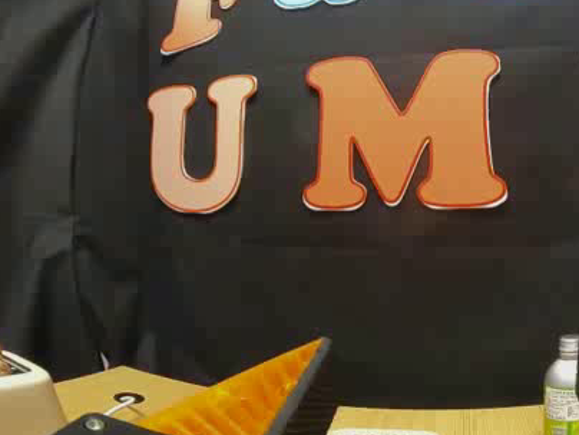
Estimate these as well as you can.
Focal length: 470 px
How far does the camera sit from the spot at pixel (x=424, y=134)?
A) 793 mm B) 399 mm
A
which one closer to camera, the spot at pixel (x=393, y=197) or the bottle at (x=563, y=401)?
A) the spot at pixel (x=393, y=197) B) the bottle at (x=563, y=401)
B
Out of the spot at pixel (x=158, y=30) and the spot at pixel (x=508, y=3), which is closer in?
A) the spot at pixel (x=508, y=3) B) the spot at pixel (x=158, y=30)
A
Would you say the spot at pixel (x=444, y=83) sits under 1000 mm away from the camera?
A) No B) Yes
B
